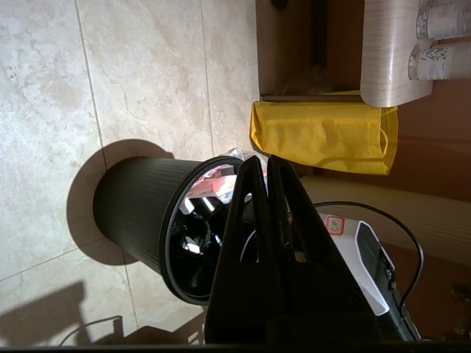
what length is the bag at pixel (x=336, y=136)
In cm, please. Reply in plain English.
Answer:
The longest visible dimension of the bag at pixel (x=336, y=136) is 43.6 centimeters.
